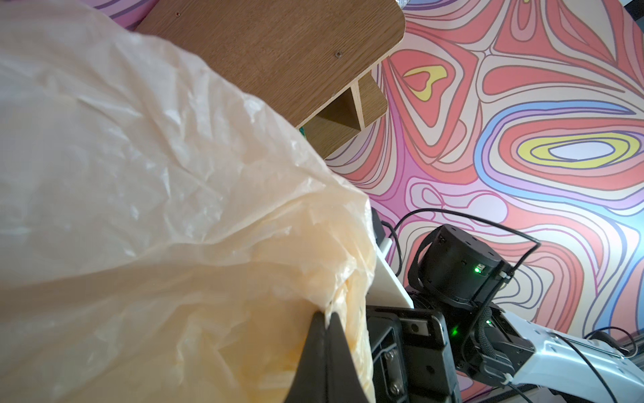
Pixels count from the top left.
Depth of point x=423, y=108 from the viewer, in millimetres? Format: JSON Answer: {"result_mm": 616}
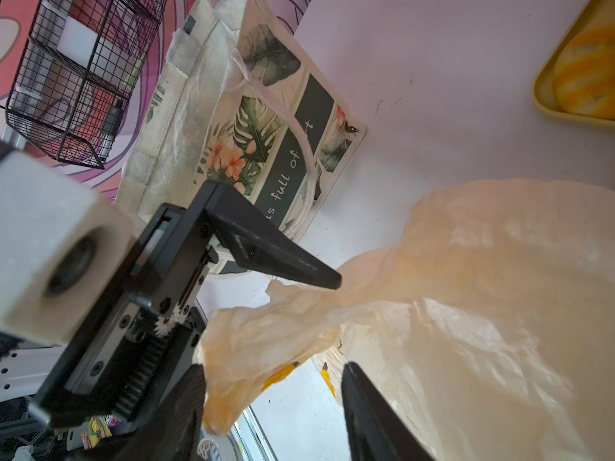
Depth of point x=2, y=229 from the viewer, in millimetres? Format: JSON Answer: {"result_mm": 42}
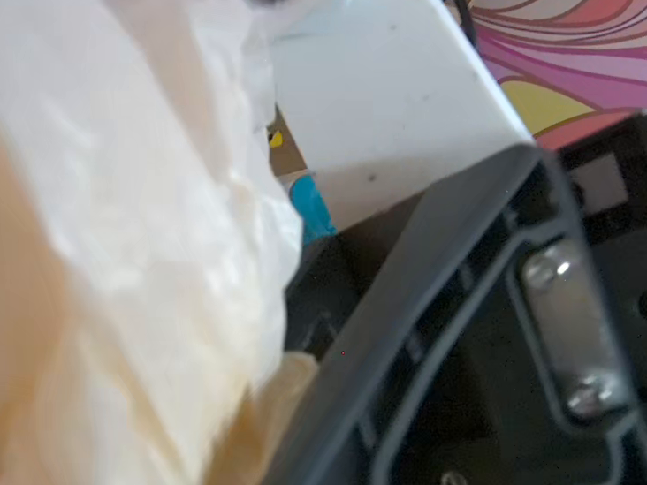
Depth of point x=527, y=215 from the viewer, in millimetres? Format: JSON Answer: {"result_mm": 96}
